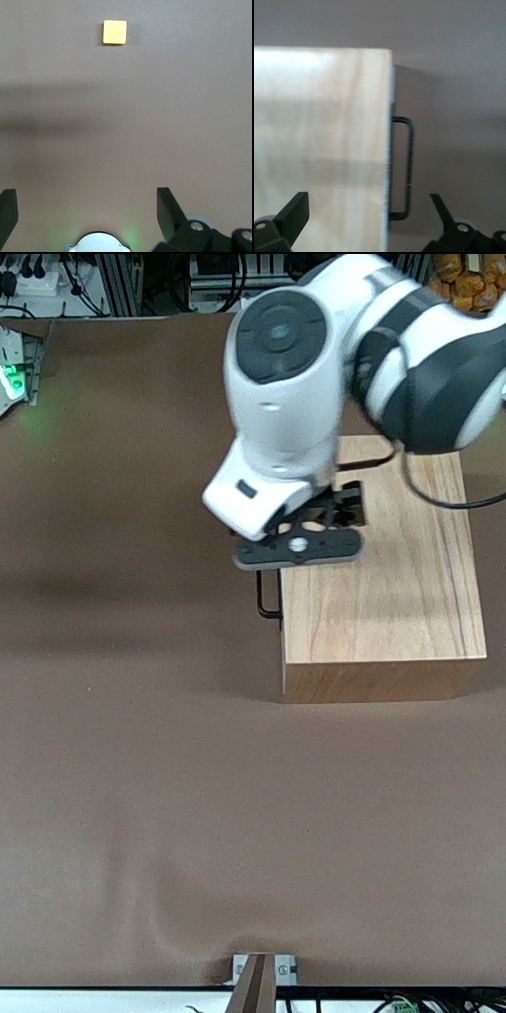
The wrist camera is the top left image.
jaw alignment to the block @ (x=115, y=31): right 4.2 cm, up 18.2 cm
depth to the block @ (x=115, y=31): 53.8 cm
